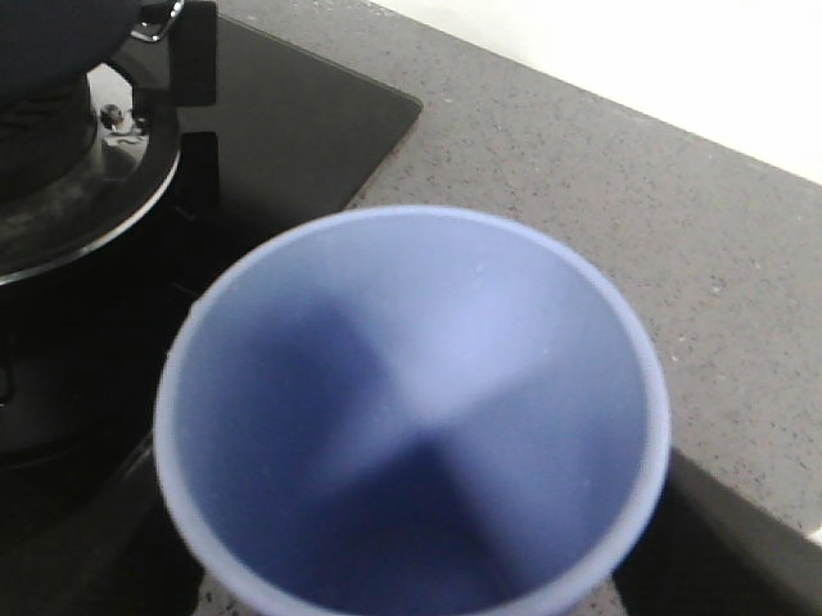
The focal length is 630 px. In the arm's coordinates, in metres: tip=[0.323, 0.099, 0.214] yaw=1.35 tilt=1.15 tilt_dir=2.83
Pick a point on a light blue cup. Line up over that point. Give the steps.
Light blue cup: at (412, 422)
Going straight down, the gripper lands at: (373, 594)
Error right in the image ≈ 0.003 m
Error up in the image ≈ 0.023 m
Image right, in the arm's axes = (cos(yaw), sin(yaw)) = (cos(1.35), sin(1.35)) = (0.219, 0.976)
Image up, in the arm's axes = (-sin(yaw), cos(yaw)) = (-0.976, 0.219)
Move = error right × image right + error up × image up = 0.003 × (0.219, 0.976) + 0.023 × (-0.976, 0.219) = (-0.022, 0.008) m
New position = tip + move = (0.323, 0.099) + (-0.022, 0.008) = (0.301, 0.107) m
Distance to move = √((-0.022)² + 0.008²) = 0.023 m
Already lined up (within 0.02 m)? 0.023 ≥ 0.02, so no
